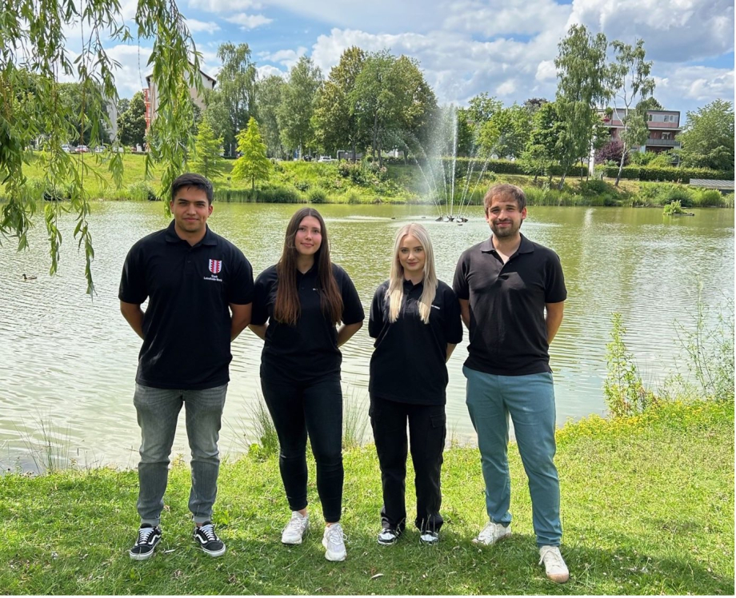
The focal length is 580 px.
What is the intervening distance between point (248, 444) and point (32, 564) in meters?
2.80

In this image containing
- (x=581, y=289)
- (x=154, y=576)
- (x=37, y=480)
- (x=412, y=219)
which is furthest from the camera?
(x=412, y=219)

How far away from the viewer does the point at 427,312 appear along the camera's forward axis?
10.9ft

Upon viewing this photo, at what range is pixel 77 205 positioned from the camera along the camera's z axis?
13.0ft

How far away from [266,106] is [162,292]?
62.6 metres

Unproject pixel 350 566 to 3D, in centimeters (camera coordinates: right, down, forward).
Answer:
(-10, 150, 324)

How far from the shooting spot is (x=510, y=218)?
3299 millimetres

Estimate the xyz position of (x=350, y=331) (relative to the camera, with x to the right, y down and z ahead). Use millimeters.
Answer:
(-109, 206, 3688)

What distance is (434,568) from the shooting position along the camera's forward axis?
126 inches

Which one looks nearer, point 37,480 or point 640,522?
point 640,522

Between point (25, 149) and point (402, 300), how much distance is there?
2.65 meters

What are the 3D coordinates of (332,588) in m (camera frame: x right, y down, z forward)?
(-0.19, 1.53, 3.05)

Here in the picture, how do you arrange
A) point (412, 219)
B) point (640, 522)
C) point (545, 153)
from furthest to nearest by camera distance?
point (545, 153) → point (412, 219) → point (640, 522)

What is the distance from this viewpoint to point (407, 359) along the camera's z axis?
335 cm

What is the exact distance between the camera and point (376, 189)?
160ft

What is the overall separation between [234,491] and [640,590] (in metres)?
2.69

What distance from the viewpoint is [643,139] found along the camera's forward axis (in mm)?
52656

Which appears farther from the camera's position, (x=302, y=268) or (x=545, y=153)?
(x=545, y=153)

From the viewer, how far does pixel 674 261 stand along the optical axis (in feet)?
62.1

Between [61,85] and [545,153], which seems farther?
[545,153]

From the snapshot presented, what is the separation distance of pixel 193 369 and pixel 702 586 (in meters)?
2.93

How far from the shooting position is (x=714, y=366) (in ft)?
25.8

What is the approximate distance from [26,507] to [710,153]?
7203 cm
